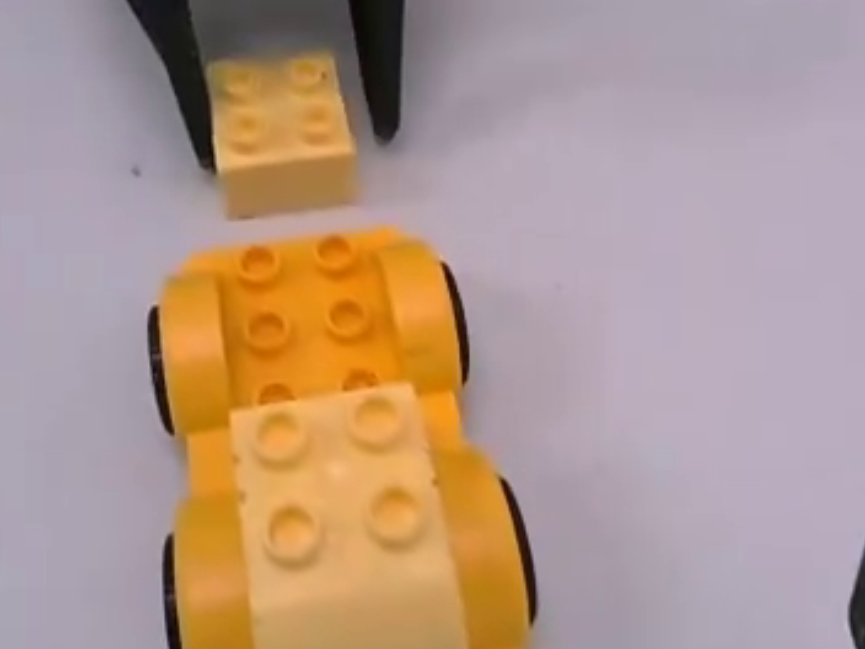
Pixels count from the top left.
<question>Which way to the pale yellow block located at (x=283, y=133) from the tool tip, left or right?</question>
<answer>Left.</answer>
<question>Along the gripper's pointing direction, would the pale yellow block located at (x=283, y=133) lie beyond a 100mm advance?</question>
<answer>Yes.</answer>
